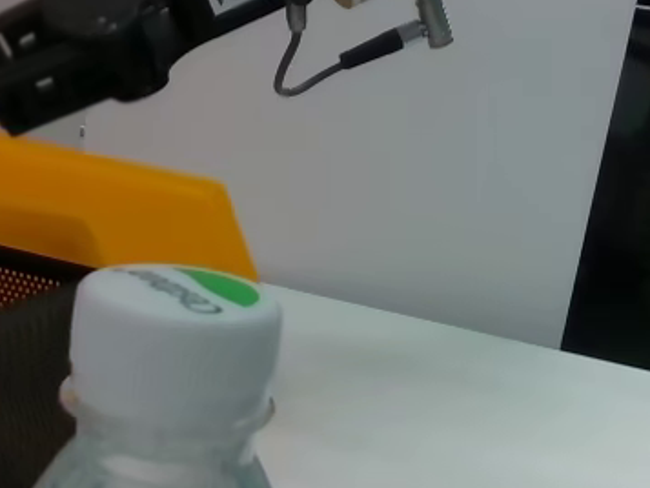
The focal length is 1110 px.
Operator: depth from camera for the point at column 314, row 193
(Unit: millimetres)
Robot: 860 mm
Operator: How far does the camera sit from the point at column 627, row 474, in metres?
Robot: 0.59 m
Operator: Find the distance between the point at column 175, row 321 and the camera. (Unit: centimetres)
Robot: 16 cm
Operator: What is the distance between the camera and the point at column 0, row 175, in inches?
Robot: 24 in
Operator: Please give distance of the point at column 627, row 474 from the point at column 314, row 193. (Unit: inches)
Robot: 14 in
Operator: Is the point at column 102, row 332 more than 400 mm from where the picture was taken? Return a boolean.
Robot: false
